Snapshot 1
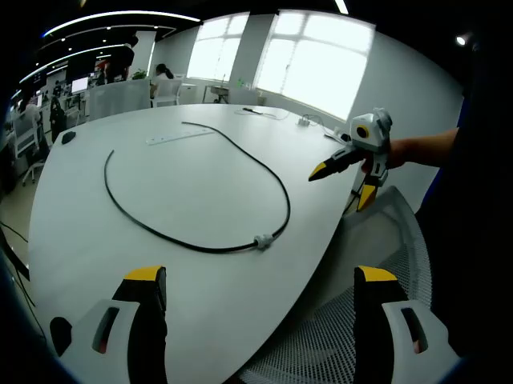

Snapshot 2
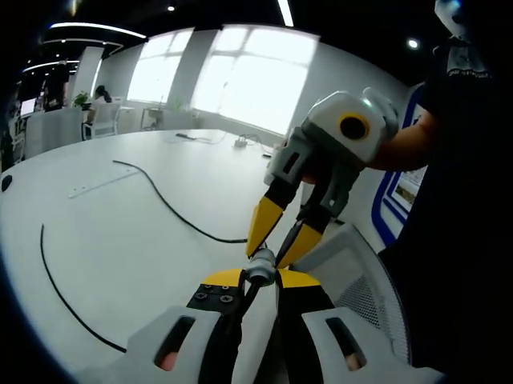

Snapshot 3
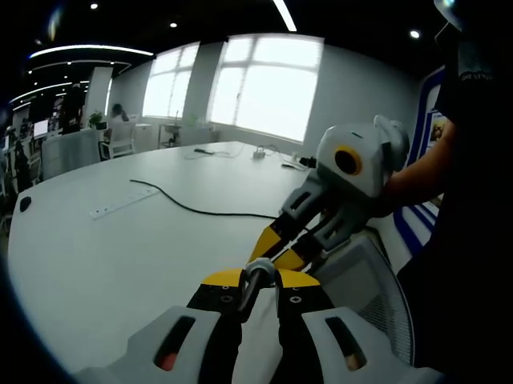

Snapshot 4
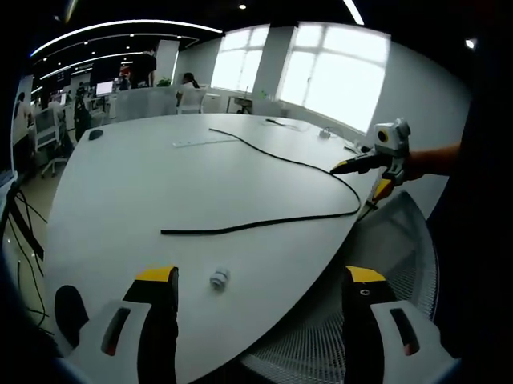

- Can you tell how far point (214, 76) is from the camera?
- Roughly 4122 mm.
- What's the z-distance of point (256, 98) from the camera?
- Roughly 3325 mm.
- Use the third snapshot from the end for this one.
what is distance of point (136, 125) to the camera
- Roughly 2780 mm.
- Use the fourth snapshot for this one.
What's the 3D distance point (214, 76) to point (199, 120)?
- Roughly 4571 mm.
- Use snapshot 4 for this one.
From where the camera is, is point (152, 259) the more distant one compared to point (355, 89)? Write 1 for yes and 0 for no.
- 0
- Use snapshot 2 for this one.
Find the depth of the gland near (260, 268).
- Roughly 108 mm.
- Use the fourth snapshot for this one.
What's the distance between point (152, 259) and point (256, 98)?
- Roughly 3834 mm.
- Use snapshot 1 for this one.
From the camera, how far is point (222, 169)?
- Roughly 422 mm.
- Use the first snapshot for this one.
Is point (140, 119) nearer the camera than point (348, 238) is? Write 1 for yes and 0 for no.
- 0
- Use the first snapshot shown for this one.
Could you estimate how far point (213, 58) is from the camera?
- Roughly 3096 mm.
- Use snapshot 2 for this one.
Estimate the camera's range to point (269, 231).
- Roughly 138 mm.
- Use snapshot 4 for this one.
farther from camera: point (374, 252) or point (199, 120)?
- Point (199, 120).
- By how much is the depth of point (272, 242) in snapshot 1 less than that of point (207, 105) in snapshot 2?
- 2428 mm.
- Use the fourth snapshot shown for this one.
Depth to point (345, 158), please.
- Roughly 981 mm.
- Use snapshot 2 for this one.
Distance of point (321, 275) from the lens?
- Roughly 295 mm.
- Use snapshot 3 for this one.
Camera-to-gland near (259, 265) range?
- Roughly 119 mm.
